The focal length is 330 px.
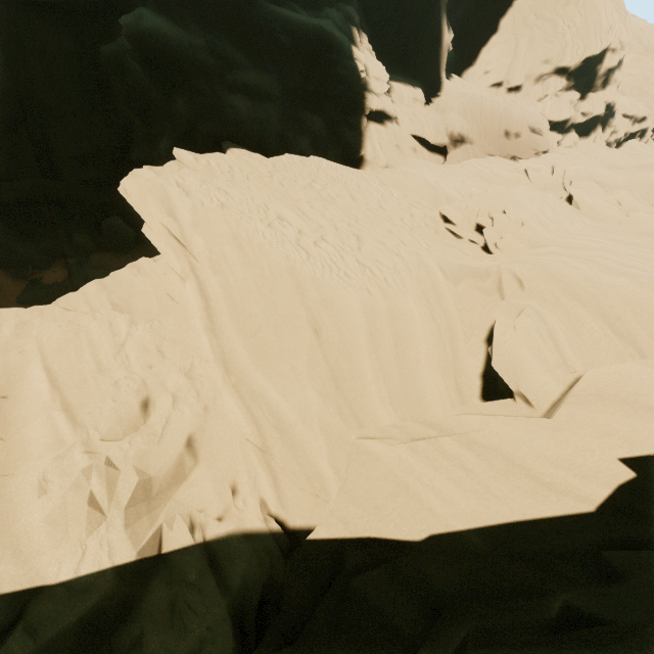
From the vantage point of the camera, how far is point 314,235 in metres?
8.58

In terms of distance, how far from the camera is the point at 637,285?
729 centimetres

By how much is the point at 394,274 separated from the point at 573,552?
636 centimetres

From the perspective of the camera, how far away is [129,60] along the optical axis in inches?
596

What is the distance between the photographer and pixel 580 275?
294 inches

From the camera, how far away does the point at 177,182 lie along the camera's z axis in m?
8.19

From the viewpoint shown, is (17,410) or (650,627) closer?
(650,627)

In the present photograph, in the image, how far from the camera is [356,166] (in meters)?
21.6

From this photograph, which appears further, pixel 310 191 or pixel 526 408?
pixel 310 191

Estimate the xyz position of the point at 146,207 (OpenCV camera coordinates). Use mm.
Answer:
(-4372, -2885, 7926)

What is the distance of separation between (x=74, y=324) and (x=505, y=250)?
1213 centimetres

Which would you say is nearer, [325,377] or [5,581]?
[5,581]

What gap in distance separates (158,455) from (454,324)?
7.38m

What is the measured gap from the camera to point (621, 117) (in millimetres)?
44812

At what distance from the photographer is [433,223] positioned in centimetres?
1356

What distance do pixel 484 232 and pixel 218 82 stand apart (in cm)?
1413

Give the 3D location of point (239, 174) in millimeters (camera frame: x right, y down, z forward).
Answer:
(-2739, -4789, 10250)

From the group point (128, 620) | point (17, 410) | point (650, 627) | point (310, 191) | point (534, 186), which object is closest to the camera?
point (650, 627)

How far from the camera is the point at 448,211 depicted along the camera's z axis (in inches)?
518

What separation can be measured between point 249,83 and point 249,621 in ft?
66.8

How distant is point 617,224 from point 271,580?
56.6 feet

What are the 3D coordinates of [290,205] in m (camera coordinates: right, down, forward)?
(-1.05, -3.51, 9.48)

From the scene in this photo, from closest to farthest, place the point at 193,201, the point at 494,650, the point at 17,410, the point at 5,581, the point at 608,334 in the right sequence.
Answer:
the point at 494,650 < the point at 5,581 < the point at 17,410 < the point at 608,334 < the point at 193,201
